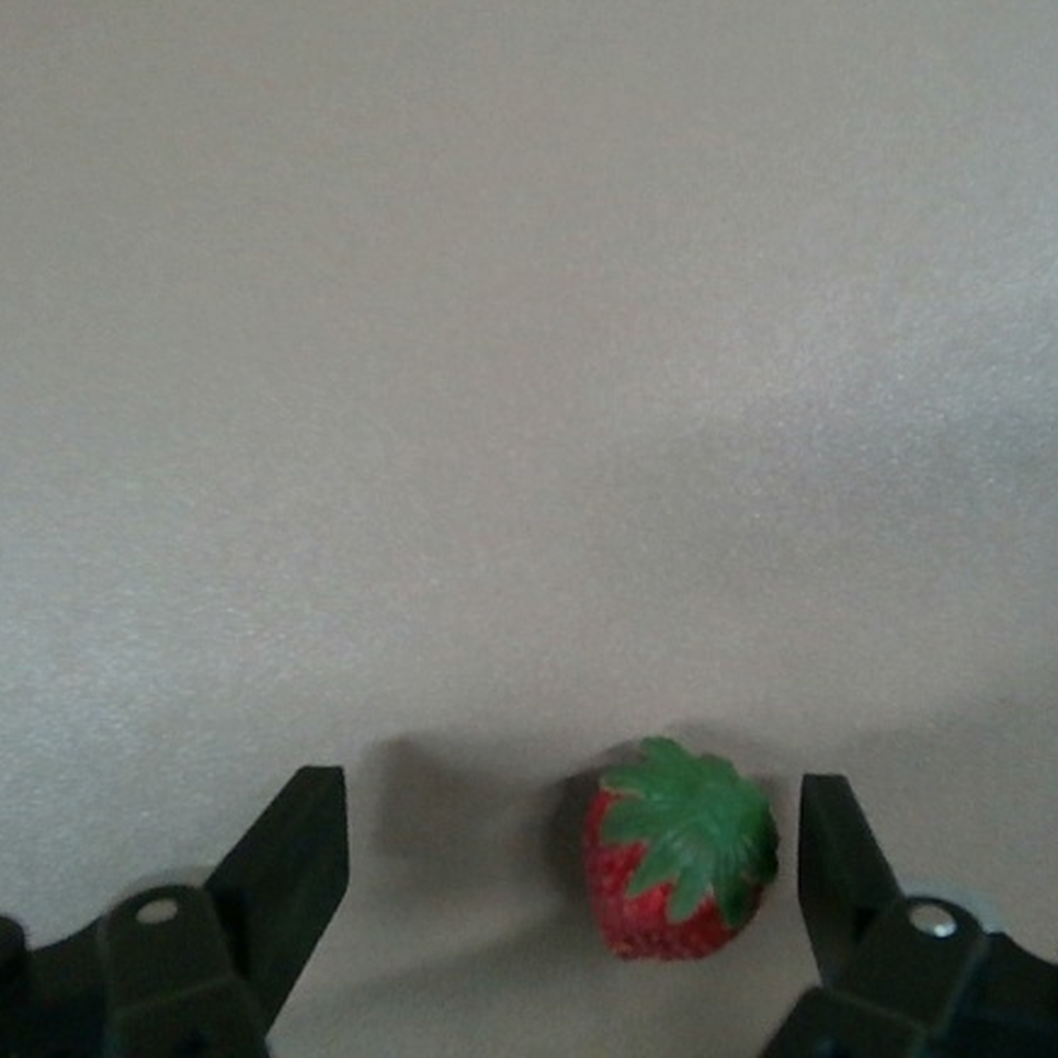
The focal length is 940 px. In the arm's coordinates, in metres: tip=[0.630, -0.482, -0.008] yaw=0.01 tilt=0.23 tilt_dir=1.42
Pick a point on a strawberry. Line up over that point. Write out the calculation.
Strawberry: pixel (680, 828)
Spot straight below the gripper: (572, 841)
Gap right in the image: about 0.017 m
Gap up in the image: about 0.008 m
Image right, in the arm's axes = (cos(yaw), sin(yaw)) = (cos(0.01), sin(0.01)) = (1.000, 0.010)
Image up, in the arm's axes = (-sin(yaw), cos(yaw)) = (-0.010, 1.000)
Move = gap right * image right + gap up * image up = 0.017 * (1.000, 0.010) + 0.008 * (-0.010, 1.000) = (0.017, 0.008) m
Target = tip + move = (0.630, -0.482) + (0.017, 0.008) = (0.647, -0.474) m
Distance to move = sqrt(0.017^2 + 0.008^2) = 0.019 m
Lined up to begin with (within 0.02 m)? 0.019 < 0.02, so yes
